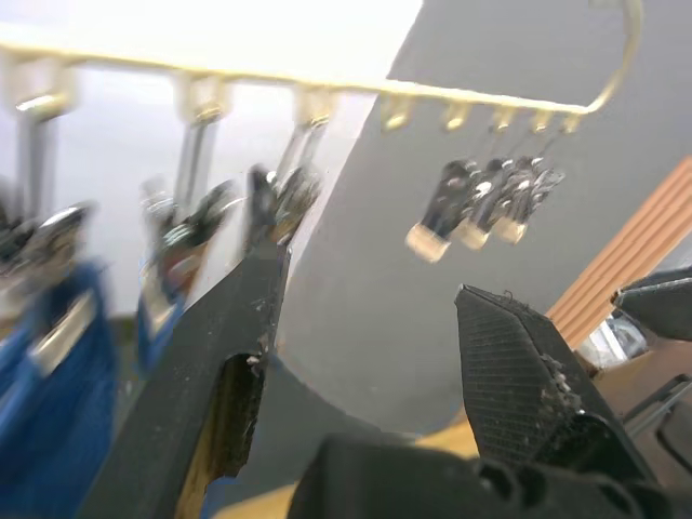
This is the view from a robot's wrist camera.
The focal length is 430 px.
Find the depth of pixel [532, 401]. Tell me briefly.
Looks like 7 cm.
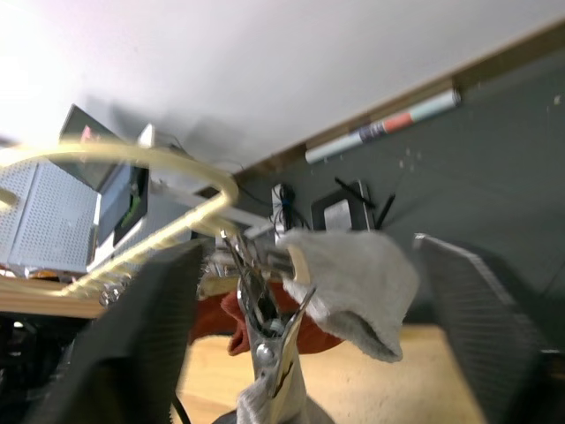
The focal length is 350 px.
Find the depth of pixel [109, 390]. Tell me briefly.
Looks like 6 cm.
